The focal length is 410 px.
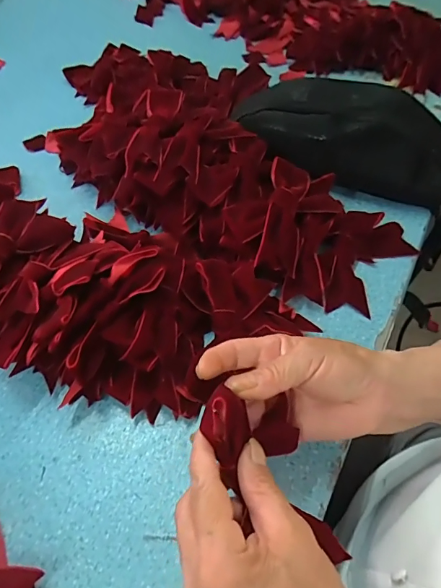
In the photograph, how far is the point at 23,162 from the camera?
0.516 metres

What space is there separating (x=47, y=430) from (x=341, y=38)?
681 millimetres

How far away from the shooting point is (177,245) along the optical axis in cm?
42.5

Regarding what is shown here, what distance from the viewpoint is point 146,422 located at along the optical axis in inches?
13.20

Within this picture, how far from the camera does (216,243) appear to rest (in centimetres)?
39.5

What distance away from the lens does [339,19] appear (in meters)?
0.662

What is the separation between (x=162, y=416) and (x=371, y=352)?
171mm

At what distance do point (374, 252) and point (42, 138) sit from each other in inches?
18.28

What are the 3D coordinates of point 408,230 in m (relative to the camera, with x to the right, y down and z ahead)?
(0.202, -0.069, 0.458)

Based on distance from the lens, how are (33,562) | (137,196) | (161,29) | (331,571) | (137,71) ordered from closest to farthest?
(331,571) < (33,562) < (137,196) < (137,71) < (161,29)

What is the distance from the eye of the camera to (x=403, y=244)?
435 mm

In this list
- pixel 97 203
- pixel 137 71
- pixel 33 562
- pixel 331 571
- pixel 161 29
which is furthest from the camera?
pixel 161 29

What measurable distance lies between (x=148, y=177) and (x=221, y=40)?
1.575 feet

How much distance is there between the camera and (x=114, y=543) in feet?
0.942

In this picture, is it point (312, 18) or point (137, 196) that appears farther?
point (312, 18)

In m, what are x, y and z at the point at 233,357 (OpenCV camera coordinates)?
(0.008, 0.044, 0.286)

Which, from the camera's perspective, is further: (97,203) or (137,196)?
(97,203)

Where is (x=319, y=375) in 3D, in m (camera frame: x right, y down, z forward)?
(0.061, 0.051, 0.264)

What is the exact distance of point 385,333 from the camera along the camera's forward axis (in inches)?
15.29

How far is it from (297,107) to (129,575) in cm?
46.7

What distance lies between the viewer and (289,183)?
15.97 inches

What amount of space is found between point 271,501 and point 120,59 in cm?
66.6
